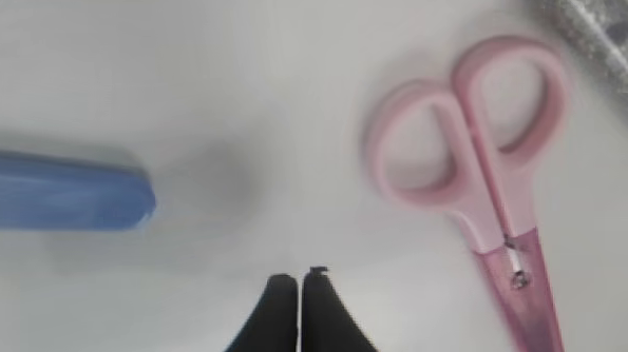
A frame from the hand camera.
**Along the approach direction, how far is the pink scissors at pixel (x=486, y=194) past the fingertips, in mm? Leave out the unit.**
28

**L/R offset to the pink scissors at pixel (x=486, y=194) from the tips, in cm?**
5.0 right

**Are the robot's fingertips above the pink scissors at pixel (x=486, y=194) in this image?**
no

